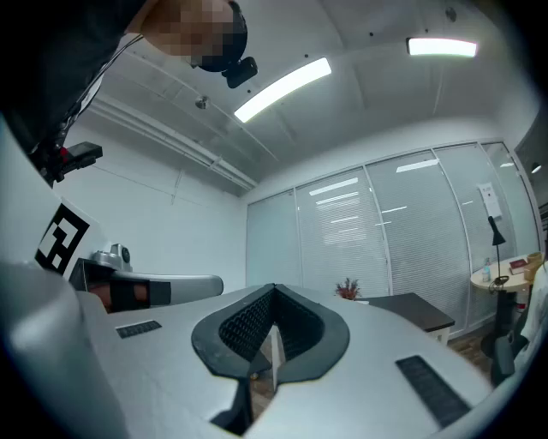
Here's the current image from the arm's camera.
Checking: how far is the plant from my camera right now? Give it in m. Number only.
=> 0.94
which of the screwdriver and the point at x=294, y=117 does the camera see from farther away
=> Not in frame
